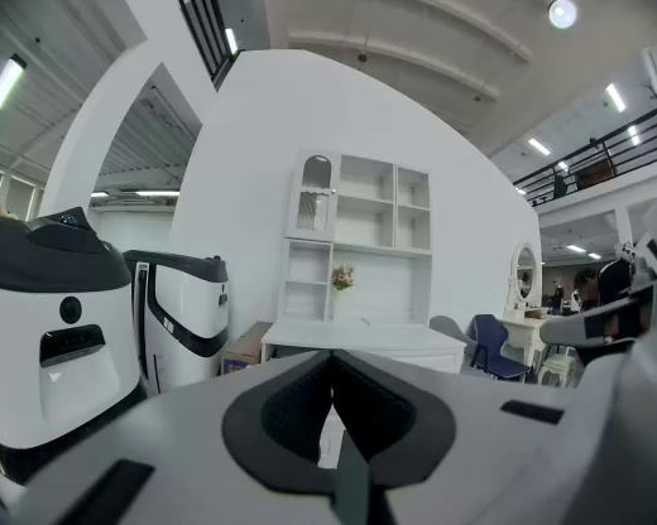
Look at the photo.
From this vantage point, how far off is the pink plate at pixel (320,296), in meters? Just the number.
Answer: no pink plate visible
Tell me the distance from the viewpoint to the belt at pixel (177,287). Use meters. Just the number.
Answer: belt not visible
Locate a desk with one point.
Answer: (361,337)
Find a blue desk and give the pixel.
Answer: no blue desk visible
